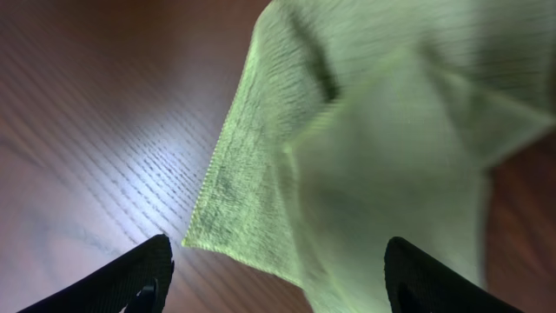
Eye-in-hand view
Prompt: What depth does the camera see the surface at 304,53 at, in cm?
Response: 15.8 cm.

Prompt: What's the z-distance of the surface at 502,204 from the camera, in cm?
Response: 17.3 cm.

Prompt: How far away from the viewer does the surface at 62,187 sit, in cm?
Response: 19.4 cm.

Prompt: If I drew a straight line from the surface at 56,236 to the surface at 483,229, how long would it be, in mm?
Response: 290 mm.

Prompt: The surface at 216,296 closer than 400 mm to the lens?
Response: Yes.

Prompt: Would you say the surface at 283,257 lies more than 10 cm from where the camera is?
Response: Yes.

